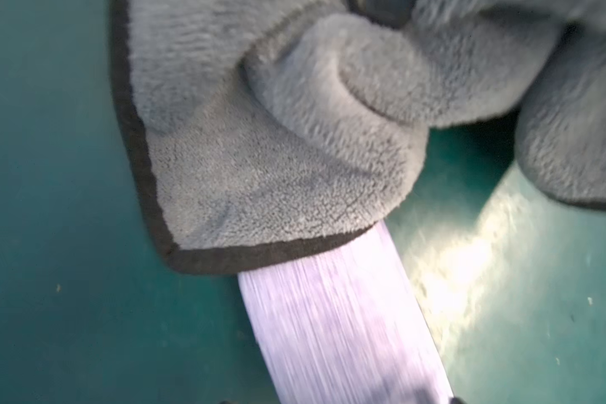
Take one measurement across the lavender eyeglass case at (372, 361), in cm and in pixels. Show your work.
Real size ≈ 6.0 cm
Endpoints: (278, 398), (432, 338)
Size in pixels = √((432 − 278)² + (398 − 338)²) = 165 px
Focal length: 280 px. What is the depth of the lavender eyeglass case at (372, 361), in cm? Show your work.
Distance = focal length × real size / size in pixels = 280 × 6.0 / 165 = 10.2 cm
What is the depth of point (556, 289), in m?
0.144
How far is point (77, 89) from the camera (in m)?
0.121
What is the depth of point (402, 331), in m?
0.104
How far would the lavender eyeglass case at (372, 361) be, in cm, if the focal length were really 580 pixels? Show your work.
Distance = focal length × real size / size in pixels = 580 × 6.0 / 165 = 21.1 cm
